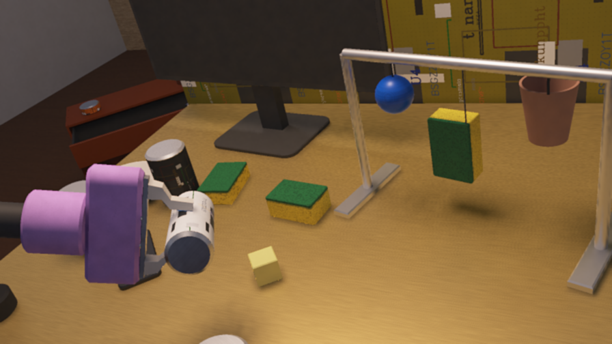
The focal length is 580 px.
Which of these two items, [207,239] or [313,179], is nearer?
[207,239]

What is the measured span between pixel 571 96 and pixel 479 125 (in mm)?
143

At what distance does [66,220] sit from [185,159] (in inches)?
16.92

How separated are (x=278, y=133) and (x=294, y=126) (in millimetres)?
39

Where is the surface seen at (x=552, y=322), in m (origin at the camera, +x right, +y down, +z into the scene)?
(0.291, 0.178, 0.682)

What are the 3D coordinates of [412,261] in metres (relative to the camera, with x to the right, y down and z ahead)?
(0.152, 0.128, 0.821)

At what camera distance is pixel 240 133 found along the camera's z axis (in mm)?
1274

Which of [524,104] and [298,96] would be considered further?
[298,96]

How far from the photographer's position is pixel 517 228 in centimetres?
83.7

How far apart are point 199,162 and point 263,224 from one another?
308mm

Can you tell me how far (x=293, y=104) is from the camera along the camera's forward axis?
1.377 m

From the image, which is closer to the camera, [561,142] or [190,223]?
[190,223]

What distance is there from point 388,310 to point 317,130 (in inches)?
21.19

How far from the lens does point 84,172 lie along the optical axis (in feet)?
7.726

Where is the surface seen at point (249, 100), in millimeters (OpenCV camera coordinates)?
(-140, -177, 1437)

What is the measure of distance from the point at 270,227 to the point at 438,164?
0.294 m

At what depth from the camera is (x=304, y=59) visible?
109.6 centimetres

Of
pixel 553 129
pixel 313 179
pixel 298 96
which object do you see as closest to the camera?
pixel 553 129

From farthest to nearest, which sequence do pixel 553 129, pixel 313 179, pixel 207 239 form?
pixel 313 179 → pixel 553 129 → pixel 207 239

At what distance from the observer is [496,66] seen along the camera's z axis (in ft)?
2.331

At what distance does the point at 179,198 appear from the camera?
67.2 cm

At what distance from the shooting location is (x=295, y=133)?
1.220 m

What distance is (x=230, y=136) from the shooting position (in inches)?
49.99
